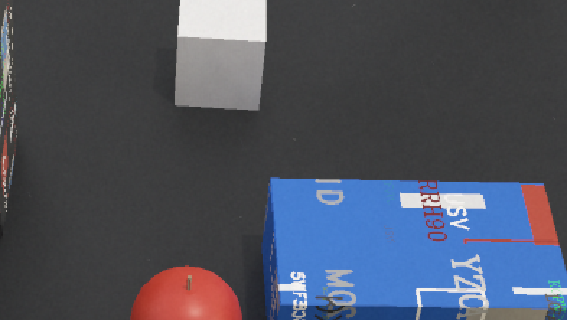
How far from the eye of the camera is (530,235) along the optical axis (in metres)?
0.903

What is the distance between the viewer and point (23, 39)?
108.1 cm

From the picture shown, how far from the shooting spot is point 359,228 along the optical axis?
895mm

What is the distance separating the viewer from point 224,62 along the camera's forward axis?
3.343 ft

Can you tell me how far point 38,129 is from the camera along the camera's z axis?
3.342 ft

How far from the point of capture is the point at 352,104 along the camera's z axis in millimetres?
1063

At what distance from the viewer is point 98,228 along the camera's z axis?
3.152 feet

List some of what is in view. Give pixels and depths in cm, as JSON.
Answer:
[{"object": "block", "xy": [220, 52], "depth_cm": 101.2}, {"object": "box", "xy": [413, 278], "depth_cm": 87.1}]

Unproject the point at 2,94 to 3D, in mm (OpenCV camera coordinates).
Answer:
(-168, -39, 904)

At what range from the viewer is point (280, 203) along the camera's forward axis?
90.3 centimetres
